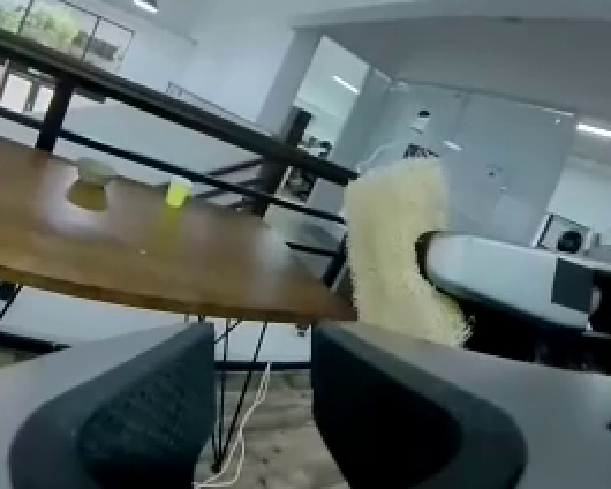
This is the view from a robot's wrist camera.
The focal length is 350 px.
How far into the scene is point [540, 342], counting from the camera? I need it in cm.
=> around 15.2 cm
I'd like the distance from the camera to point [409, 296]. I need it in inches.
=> around 5.9 in
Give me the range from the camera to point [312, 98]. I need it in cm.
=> around 402.5 cm
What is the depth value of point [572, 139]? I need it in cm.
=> around 284.8 cm
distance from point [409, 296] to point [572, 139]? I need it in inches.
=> around 149.8 in
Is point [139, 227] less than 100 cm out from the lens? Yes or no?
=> yes
